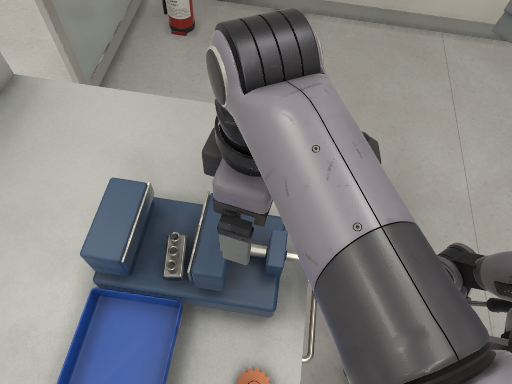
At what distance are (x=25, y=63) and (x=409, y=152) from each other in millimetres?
2051

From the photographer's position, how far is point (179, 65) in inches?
82.14

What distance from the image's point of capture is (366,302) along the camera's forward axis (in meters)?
0.16

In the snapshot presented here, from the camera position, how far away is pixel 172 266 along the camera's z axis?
1.836 ft

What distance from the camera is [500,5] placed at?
217.8 cm

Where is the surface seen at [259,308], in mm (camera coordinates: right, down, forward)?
(5, 172, 560)

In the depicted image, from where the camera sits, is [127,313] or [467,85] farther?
[467,85]

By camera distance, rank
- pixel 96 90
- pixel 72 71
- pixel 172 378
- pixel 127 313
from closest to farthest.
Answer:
pixel 172 378 → pixel 127 313 → pixel 96 90 → pixel 72 71

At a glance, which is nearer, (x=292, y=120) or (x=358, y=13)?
(x=292, y=120)

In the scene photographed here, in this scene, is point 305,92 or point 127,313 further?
point 127,313

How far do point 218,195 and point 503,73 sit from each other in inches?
97.99

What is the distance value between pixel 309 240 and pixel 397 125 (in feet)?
6.36

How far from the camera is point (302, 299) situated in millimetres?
618

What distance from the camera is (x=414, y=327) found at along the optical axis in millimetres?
154

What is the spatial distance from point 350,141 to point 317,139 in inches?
0.68

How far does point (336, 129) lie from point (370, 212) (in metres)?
0.05

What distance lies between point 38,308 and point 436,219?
1580mm

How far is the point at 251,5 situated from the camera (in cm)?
239.6

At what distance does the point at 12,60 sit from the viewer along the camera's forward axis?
2.03 meters

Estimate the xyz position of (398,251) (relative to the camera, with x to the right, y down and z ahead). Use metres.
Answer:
(0.063, 0.026, 0.167)

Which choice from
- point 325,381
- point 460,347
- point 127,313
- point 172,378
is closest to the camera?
point 460,347

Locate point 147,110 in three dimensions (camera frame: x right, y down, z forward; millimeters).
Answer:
(-229, -172, 802)

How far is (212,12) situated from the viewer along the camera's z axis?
2338mm
